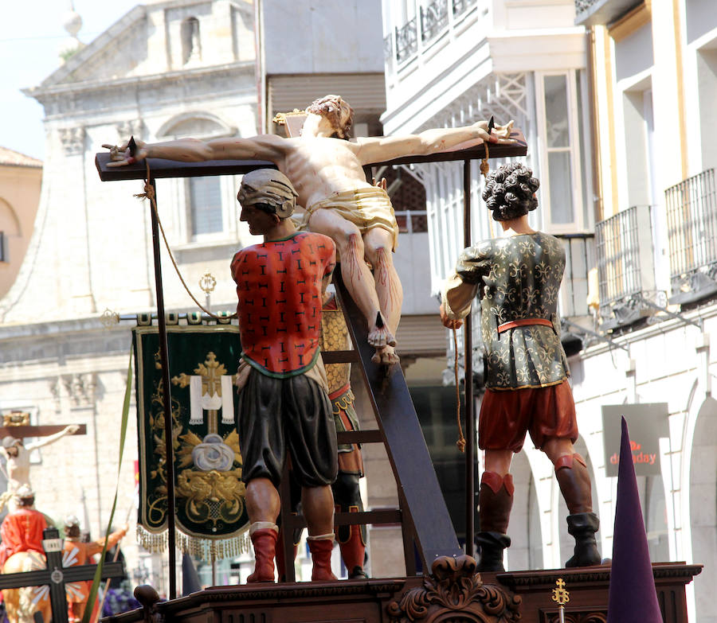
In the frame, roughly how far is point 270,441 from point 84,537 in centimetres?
3152

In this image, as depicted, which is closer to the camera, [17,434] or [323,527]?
[323,527]

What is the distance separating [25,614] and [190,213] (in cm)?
4743

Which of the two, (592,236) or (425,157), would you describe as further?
(592,236)

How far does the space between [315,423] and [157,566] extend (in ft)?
190

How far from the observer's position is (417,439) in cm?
1176

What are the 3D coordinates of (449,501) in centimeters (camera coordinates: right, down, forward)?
(163, 341, 5211)

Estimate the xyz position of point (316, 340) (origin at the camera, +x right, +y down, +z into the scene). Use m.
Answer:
(-0.17, 0.12, 11.58)

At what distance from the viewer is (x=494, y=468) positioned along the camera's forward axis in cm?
1225

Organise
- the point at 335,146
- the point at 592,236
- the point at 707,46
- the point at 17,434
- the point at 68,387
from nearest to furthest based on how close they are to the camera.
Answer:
1. the point at 335,146
2. the point at 707,46
3. the point at 592,236
4. the point at 17,434
5. the point at 68,387

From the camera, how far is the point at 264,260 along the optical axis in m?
11.4

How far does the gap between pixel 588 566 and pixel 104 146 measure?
2897 mm

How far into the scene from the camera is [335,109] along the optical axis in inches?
535

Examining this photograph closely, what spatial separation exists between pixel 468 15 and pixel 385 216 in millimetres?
21815

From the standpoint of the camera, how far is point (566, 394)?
12.2 meters

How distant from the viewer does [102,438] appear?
78096 millimetres

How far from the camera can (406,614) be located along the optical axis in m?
10.6

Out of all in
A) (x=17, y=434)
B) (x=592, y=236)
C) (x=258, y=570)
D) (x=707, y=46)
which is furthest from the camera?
(x=17, y=434)

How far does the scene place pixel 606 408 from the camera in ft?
91.4

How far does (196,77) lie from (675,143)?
5119 cm

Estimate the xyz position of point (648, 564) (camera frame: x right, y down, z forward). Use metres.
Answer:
(0.92, 0.80, 9.20)

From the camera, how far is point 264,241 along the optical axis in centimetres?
1173

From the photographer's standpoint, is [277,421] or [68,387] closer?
[277,421]
